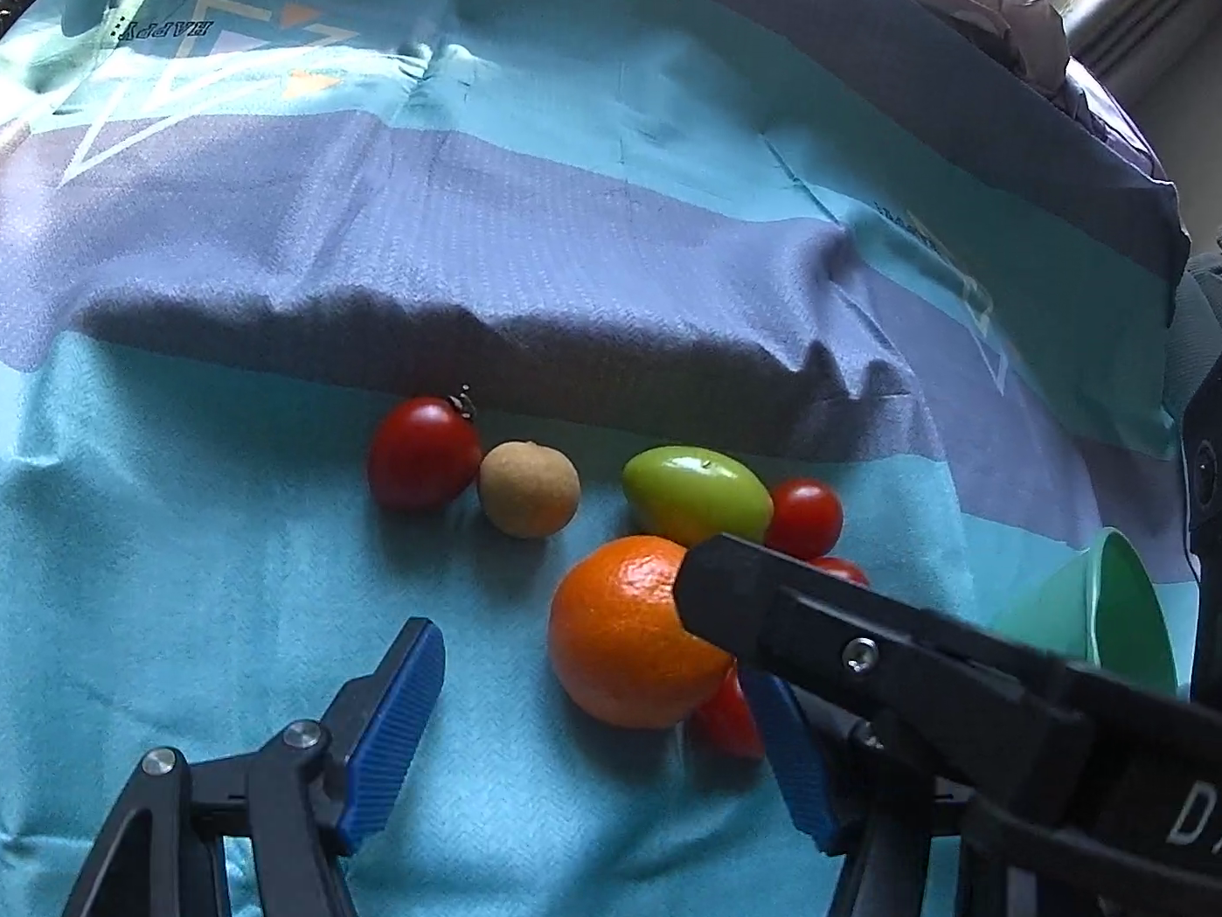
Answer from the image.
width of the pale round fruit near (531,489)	0.026 m
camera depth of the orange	0.107 m
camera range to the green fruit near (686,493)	0.140 m
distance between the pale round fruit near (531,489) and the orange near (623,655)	0.047 m
